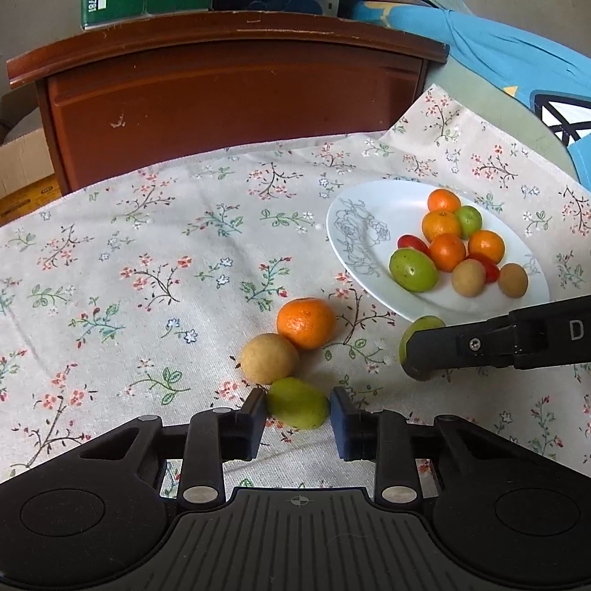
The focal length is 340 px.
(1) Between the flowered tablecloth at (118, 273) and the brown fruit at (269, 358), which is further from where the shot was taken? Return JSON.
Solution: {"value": "flowered tablecloth"}
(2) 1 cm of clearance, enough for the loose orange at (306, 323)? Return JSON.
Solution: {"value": false}
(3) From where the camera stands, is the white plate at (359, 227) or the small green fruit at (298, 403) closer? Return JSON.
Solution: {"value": "small green fruit"}
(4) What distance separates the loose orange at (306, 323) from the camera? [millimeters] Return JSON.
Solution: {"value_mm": 180}
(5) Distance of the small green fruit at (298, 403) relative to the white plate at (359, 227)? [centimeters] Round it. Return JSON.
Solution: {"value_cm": 17}
